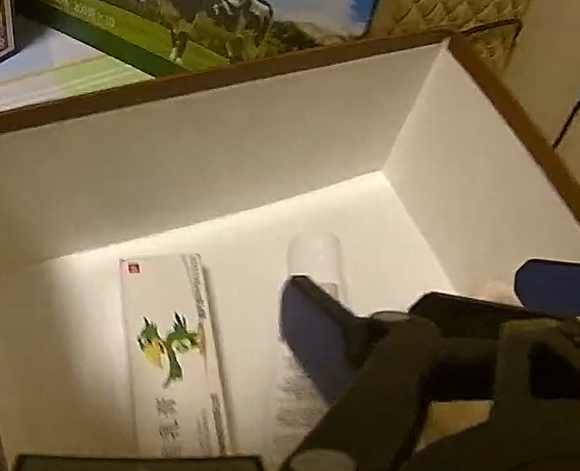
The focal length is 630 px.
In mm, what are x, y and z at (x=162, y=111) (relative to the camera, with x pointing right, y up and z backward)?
(-51, 50, -248)

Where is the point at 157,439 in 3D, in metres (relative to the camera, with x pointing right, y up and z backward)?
(-0.052, -0.087, -0.252)

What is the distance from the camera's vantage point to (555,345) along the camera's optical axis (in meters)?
0.10

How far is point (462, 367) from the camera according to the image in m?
0.10

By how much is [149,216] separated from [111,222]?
0.067 feet

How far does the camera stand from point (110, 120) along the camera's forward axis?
0.778 ft

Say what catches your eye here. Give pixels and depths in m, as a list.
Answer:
- white tube (312, 257): 0.346 m

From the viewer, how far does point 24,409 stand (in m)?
0.27

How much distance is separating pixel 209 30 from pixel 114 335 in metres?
0.18

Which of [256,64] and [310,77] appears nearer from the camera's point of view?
[256,64]

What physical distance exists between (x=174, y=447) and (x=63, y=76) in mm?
251

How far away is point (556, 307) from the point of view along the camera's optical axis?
0.22m

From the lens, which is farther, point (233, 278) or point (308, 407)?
point (233, 278)

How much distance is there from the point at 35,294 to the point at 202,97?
0.13 meters

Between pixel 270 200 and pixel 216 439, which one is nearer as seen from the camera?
pixel 216 439

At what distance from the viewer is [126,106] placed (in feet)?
0.78

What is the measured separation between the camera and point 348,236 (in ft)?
1.19

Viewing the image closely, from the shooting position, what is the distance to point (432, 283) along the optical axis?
0.36 m
